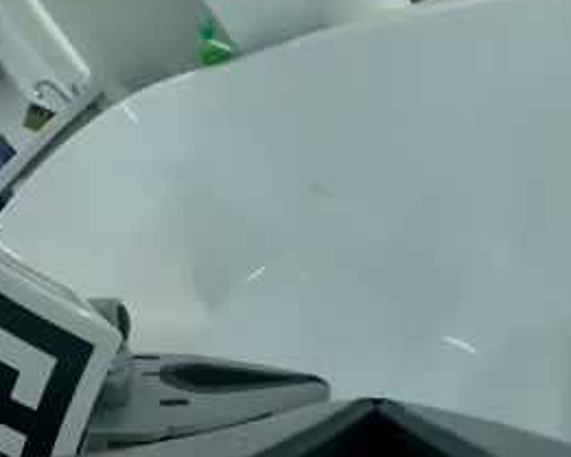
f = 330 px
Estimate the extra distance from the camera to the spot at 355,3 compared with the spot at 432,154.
92 mm
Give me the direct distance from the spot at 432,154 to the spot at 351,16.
223 mm
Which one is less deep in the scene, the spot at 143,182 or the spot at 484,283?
The spot at 484,283
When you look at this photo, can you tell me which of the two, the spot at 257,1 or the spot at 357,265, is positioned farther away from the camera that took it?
The spot at 357,265
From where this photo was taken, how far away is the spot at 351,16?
369 mm
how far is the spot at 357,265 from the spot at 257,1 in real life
402 mm
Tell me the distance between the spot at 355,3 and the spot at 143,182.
650 mm
